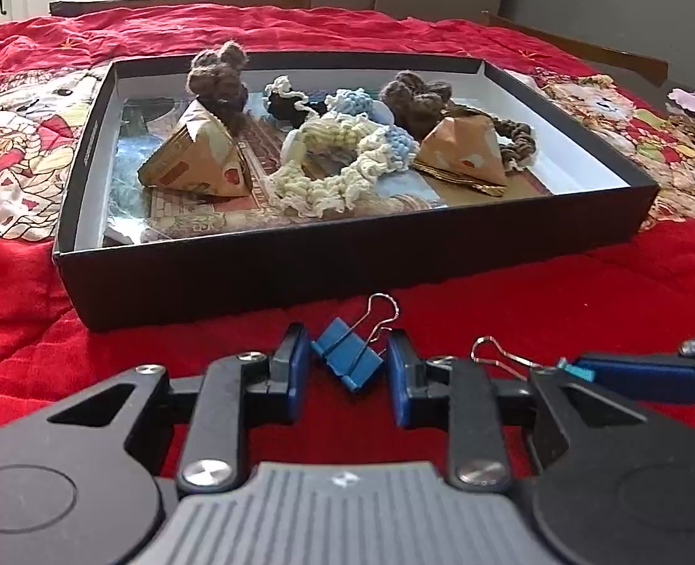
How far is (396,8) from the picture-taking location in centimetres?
130.6

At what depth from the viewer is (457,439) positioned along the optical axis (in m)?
0.073

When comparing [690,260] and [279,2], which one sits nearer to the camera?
[690,260]

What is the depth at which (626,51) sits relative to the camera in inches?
38.63

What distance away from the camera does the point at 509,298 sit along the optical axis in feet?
0.703

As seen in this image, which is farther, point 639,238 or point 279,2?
point 279,2

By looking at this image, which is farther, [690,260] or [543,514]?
[690,260]

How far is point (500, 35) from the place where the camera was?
60.2 cm

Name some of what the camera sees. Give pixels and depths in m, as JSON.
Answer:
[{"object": "blue binder clip", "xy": [349, 351], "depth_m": 0.147}, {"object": "black box", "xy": [352, 259], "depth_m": 0.187}]

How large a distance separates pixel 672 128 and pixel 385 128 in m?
0.429

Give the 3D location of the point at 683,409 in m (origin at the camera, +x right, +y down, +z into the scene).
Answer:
(0.152, 0.063, 0.168)

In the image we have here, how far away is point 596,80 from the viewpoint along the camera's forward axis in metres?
0.505

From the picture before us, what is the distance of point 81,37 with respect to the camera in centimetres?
41.3

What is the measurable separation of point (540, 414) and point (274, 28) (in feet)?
1.693

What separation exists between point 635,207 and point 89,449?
0.286 meters

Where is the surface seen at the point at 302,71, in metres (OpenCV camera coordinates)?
(-0.035, -0.161, 0.333)

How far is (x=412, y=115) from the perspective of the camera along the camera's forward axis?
0.984 ft

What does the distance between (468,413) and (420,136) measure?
262 millimetres
